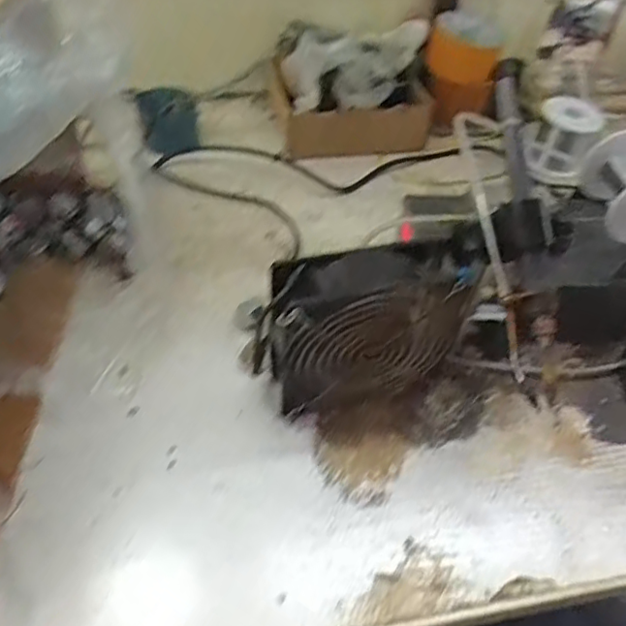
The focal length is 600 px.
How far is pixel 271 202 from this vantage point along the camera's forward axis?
59.7 cm

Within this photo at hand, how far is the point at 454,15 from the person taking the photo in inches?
27.57

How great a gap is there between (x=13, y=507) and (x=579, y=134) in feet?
1.975

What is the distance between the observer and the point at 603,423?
1.455 ft

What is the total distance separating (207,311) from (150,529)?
0.180m

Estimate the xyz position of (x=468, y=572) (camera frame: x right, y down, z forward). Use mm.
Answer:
(94, 156, 363)

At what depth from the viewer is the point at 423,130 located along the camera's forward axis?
2.129ft

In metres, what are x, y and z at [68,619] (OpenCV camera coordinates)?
(-0.136, 0.171, 0.336)

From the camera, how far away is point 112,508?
385 mm

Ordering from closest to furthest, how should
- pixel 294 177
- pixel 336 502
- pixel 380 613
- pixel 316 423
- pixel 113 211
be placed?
pixel 380 613 < pixel 336 502 < pixel 316 423 < pixel 113 211 < pixel 294 177

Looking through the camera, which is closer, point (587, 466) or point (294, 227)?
point (587, 466)

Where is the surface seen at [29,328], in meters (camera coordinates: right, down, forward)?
(-0.217, 0.012, 0.462)

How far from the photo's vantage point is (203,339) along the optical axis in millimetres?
473

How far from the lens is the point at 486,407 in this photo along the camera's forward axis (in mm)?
449

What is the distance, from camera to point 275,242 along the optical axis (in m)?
0.559

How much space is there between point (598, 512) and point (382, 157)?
0.410 m

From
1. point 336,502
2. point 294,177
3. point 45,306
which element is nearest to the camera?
point 336,502

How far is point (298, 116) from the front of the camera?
61.8 centimetres

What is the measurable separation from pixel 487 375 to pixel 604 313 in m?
0.111

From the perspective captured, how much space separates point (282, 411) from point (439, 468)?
4.55 inches

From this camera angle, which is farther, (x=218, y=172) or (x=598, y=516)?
(x=218, y=172)

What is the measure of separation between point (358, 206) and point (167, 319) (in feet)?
0.779

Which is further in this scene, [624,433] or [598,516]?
[624,433]
